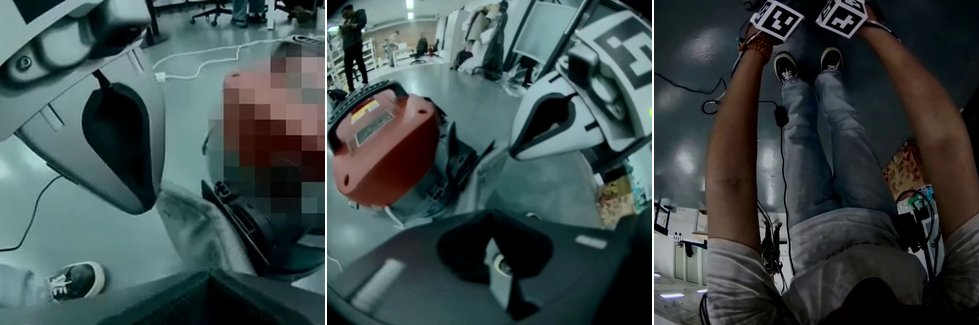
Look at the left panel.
Prompt: Estimate the camera's range to pixel column 256, row 56. I need it in millimeters.
Response: 1114 mm

Prompt: What's the distance to pixel column 198, row 172 from the camera position, in millimeters?
Response: 623 mm

Prompt: Pixel column 39, row 129 is how far from the camera, in millimeters?
Response: 85 mm

Prompt: Which one is deeper in the image, pixel column 139, row 99 or pixel column 106, row 225?
Response: pixel column 106, row 225

Prompt: In this picture, how far from the camera is pixel column 81, row 156, in millimeters?
Response: 102 mm

Prompt: Can you measure pixel column 139, row 99 to pixel column 40, row 215, in millimeters?
Response: 750 mm

